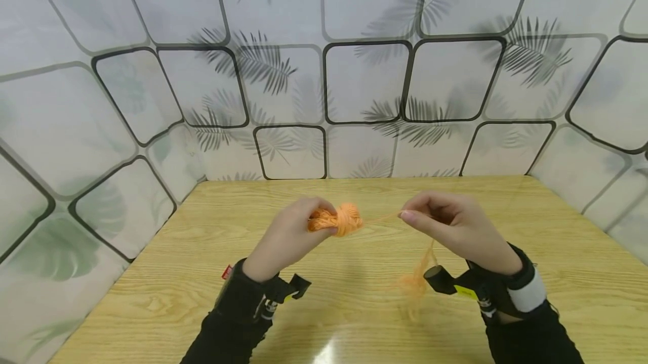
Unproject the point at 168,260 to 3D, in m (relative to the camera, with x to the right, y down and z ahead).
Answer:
(-0.321, 0.182, 0.504)

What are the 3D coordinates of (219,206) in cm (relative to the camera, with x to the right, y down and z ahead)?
(-27.2, 7.4, 63.9)

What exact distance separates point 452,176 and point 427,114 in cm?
23.8

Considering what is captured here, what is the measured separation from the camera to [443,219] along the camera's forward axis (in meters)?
0.27

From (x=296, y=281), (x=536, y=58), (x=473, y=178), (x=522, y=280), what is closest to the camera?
(x=522, y=280)

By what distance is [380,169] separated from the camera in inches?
27.90

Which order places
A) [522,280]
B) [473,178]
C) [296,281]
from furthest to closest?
[473,178], [296,281], [522,280]

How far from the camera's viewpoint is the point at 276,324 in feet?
1.28

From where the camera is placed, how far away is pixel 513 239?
511 millimetres

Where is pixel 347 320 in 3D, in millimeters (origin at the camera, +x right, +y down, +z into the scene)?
(39, 250, 394)

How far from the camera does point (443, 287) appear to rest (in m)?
0.28

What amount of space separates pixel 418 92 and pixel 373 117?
0.391 ft

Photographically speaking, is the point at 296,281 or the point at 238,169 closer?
the point at 296,281

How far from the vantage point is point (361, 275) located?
0.46m

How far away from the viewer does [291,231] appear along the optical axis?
0.29 m

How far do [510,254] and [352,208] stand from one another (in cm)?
19.4

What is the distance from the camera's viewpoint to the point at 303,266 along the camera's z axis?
47.6cm

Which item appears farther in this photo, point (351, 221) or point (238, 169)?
point (238, 169)

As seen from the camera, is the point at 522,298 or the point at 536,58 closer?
the point at 522,298

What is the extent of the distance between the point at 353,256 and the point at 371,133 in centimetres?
35.4

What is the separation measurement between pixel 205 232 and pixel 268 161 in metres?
0.27

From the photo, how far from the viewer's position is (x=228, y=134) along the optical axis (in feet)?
2.10

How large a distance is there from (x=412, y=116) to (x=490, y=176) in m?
0.32
